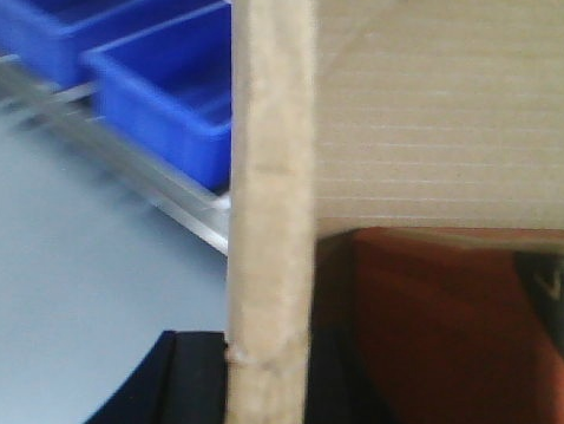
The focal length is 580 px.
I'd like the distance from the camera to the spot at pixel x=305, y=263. The depth is 7.9 centimetres.
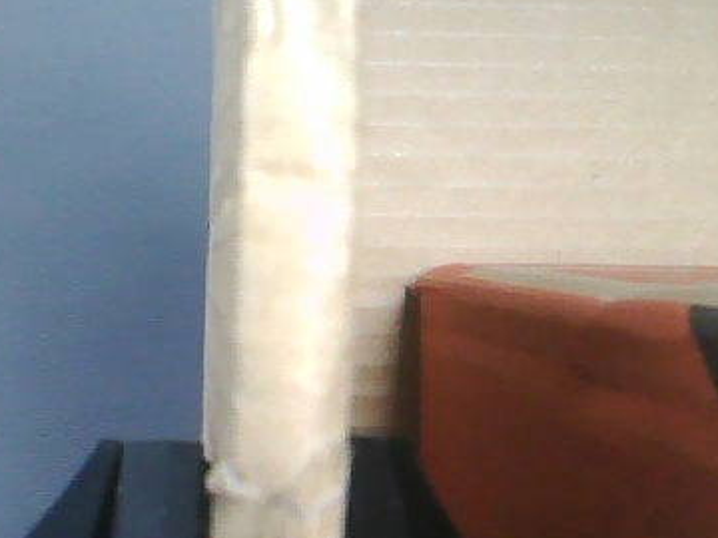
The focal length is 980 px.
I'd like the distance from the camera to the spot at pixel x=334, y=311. The depth is 9.1 centimetres.
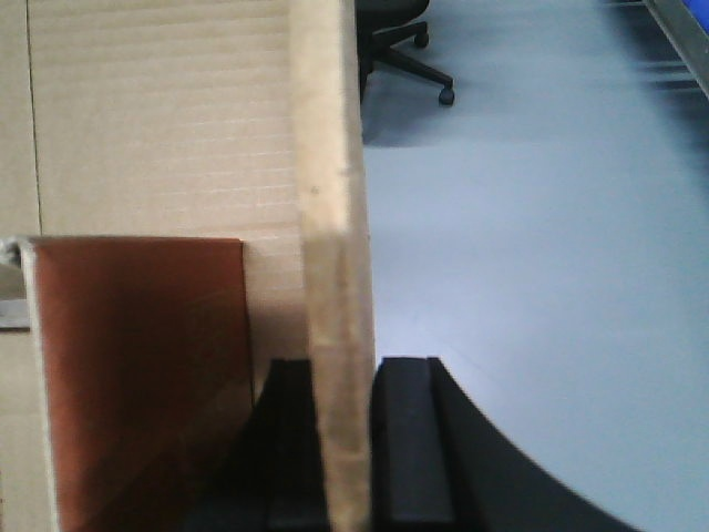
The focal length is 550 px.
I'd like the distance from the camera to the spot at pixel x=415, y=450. The depth is 8.3 centimetres.
